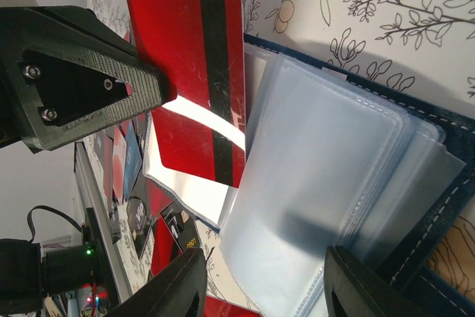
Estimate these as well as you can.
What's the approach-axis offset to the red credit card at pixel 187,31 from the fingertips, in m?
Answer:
0.056 metres or so.
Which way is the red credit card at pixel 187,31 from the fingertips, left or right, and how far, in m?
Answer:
It's 0.035 metres to the left.
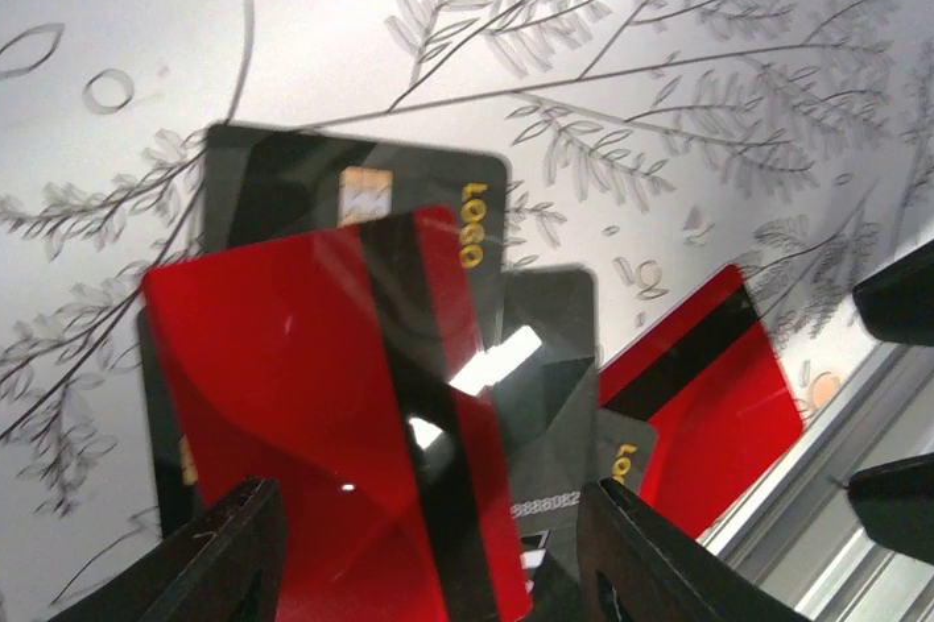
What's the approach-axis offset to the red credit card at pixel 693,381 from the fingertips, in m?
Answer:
0.041 metres or so.
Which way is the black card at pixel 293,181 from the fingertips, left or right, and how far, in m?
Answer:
It's 0.024 metres to the left.
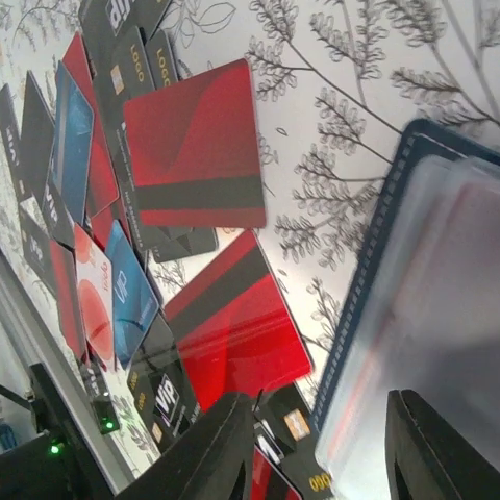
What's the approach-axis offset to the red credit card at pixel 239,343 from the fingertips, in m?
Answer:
0.068 metres or so.
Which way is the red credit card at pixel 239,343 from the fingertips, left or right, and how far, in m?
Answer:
It's 0.034 metres to the left.
